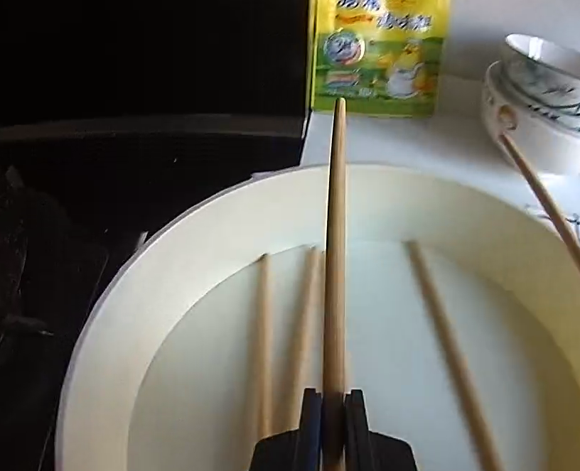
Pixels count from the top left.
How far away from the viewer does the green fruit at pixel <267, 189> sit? I don't see a green fruit.
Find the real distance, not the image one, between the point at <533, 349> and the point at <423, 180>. I get 122 millimeters.
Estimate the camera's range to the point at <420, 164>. Around 375 millimeters.
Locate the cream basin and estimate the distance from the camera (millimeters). <106, 329>, 188 millimeters
